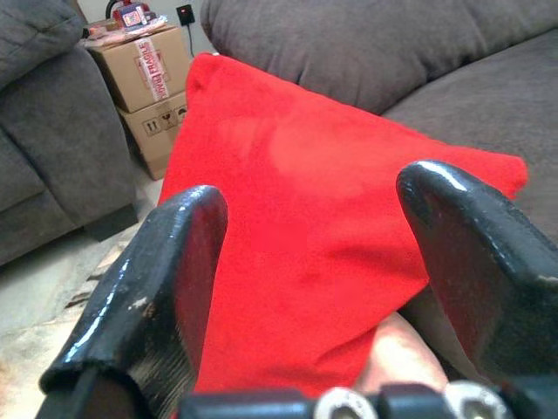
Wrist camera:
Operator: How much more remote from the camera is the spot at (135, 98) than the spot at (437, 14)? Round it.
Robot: Approximately 64 centimetres.
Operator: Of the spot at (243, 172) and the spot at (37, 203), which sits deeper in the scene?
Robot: The spot at (37, 203).
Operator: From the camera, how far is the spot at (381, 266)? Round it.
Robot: Approximately 25 centimetres.
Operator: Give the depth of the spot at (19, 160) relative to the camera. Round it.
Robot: Approximately 77 centimetres.
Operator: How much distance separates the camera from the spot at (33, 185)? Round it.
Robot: Approximately 81 centimetres.
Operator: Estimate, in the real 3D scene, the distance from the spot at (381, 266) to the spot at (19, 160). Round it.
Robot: Approximately 83 centimetres.
